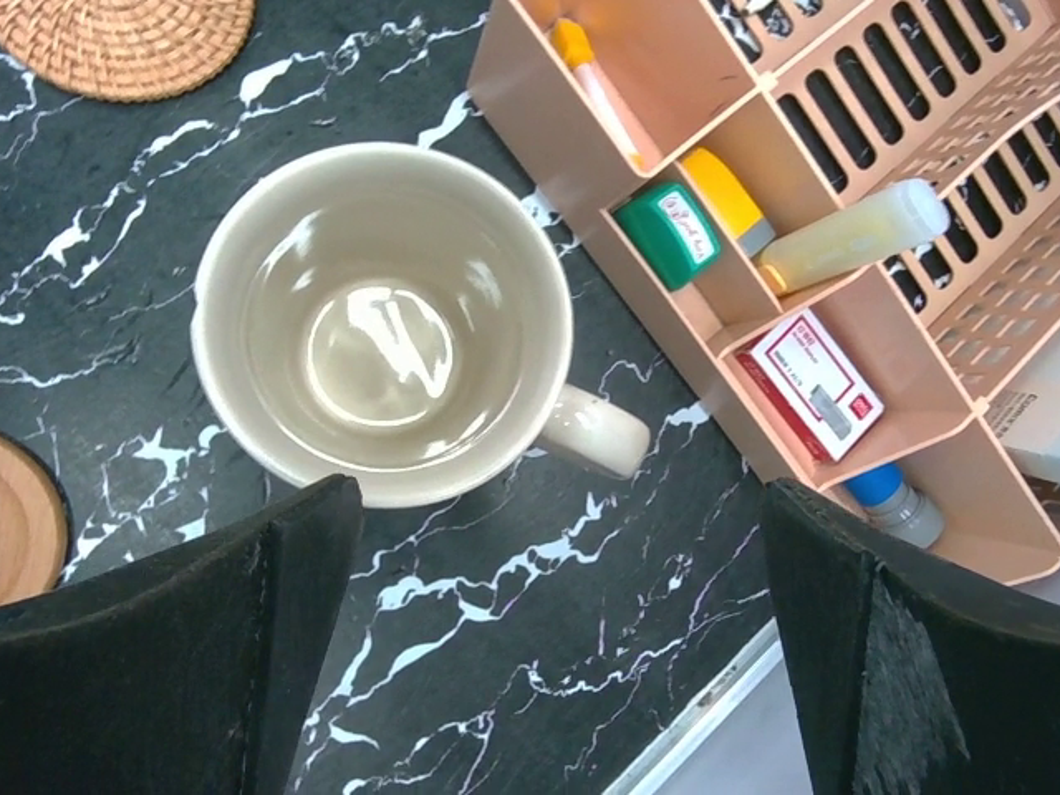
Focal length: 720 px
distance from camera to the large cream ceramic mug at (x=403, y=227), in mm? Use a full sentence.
Along the camera's viewing axis, the large cream ceramic mug at (x=403, y=227) is 214 mm out.
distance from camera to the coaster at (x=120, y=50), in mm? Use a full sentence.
Along the camera's viewing axis, the coaster at (x=120, y=50) is 277 mm out.
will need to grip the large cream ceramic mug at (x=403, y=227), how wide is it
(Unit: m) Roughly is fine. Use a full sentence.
The large cream ceramic mug at (x=403, y=227) measures 0.09 m across.
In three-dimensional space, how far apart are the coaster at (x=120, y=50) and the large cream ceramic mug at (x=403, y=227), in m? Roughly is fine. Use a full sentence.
The coaster at (x=120, y=50) and the large cream ceramic mug at (x=403, y=227) sit about 0.17 m from each other.
